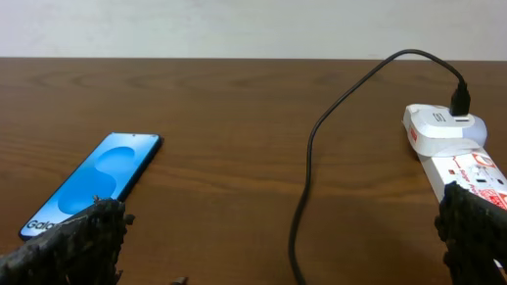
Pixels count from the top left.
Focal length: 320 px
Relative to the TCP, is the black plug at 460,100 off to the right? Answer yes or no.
Yes.
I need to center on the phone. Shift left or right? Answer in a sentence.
For alignment with the phone, the direction of travel is left.
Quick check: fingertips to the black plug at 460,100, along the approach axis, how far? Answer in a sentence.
Only counting the approach direction, the black plug at 460,100 is forward of the fingertip plane by 9.0 inches.
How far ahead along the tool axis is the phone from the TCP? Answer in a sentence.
To be level with the phone, the gripper must still advance 8.3 inches.
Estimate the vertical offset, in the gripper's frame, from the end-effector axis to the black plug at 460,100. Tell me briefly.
It's 2.3 inches down.
